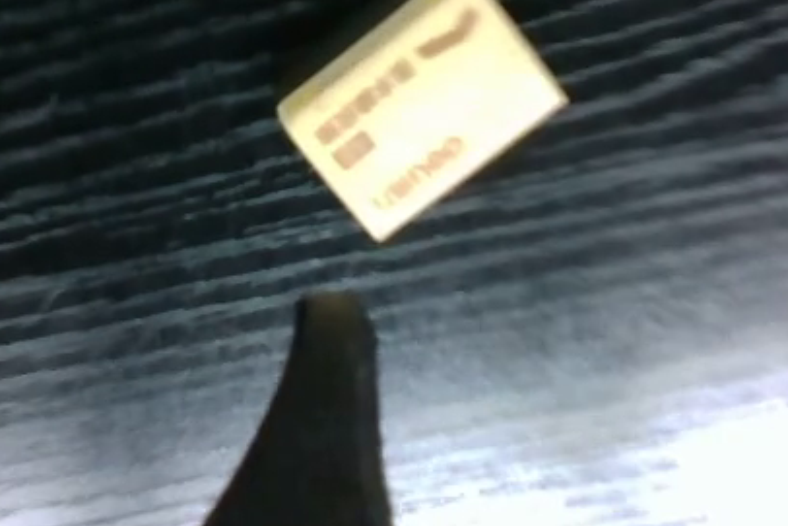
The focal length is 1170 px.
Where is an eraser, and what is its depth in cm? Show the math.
Location: (429, 94)
Edge pixels: (322, 176), (516, 28)
Size in pixels = √((516 − 322)² + (176 − 28)²) = 244 px
Physical size ≈ 3.4 cm
Distance from the camera = focal length × physical size ÷ size in pixels = 1170 × 3.4 ÷ 244 = 16.3 cm
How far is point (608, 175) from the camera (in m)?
0.18
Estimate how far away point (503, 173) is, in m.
0.18
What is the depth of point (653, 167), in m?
0.18
